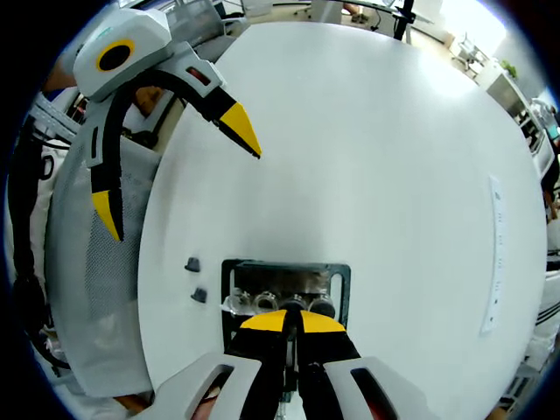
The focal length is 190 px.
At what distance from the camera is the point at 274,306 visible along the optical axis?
0.450 ft

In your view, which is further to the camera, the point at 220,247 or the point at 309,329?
the point at 220,247

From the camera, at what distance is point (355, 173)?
202mm

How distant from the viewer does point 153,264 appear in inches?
7.93

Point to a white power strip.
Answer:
(499, 254)

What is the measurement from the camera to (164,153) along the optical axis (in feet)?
0.749

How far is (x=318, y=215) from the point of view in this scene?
19.7 centimetres

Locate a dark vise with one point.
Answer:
[229, 281]

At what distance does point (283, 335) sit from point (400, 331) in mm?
184

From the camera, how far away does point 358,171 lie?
0.202m

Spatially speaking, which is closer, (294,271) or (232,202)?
(294,271)

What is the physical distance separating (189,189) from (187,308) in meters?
0.152

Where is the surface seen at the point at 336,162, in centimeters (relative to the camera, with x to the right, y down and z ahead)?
(5.6, -7.1, 20.5)

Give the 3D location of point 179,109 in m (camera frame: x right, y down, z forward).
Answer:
(-0.871, -0.903, 1.098)

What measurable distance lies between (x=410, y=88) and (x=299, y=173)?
0.292 m

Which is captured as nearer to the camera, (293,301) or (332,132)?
(293,301)

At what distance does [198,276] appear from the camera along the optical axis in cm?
19.5

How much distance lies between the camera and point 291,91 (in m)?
0.229

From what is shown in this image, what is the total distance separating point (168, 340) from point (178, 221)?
174 millimetres
